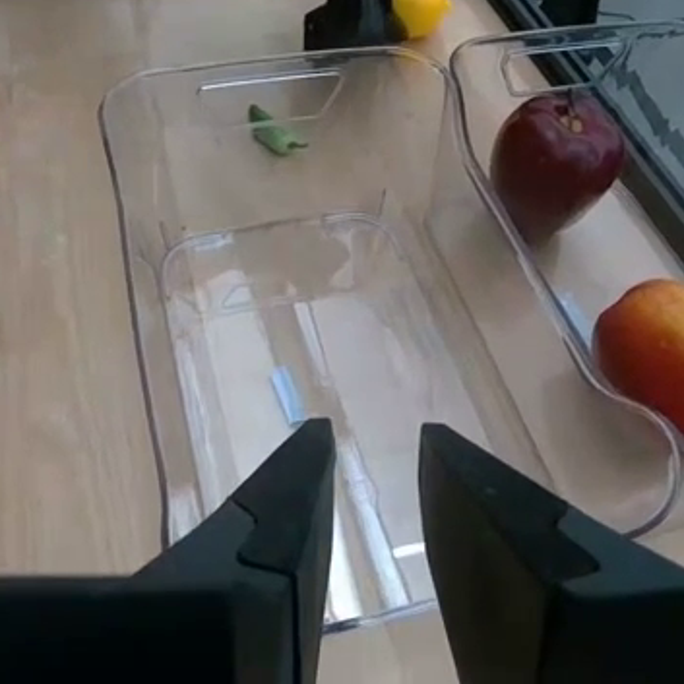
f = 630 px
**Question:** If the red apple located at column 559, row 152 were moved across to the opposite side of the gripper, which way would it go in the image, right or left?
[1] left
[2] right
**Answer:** 1

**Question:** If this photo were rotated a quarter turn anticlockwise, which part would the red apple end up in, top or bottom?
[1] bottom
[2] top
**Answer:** 2

